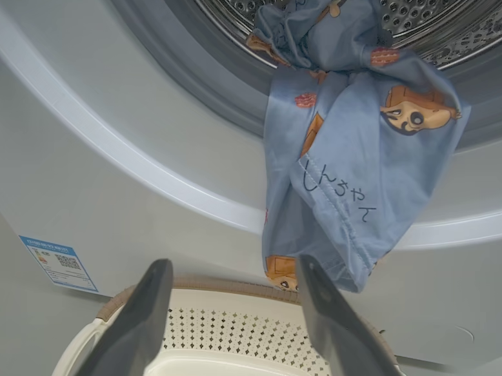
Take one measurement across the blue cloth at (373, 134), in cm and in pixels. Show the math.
Actual size ≈ 12.7 cm
Edges: (263, 142), (464, 128)
Size in the image = sqrt((464 - 263)^2 + (142 - 128)^2) = 201 px
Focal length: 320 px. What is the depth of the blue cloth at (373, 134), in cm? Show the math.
Depth = focal length * actual size / size in the image = 320 * 12.7 / 201 = 20.2 cm
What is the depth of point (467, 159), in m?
0.201
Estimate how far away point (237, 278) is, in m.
0.330
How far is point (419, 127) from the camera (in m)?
0.202
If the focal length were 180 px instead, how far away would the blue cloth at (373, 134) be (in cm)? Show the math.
Depth = focal length * actual size / size in the image = 180 * 12.7 / 201 = 11.4 cm
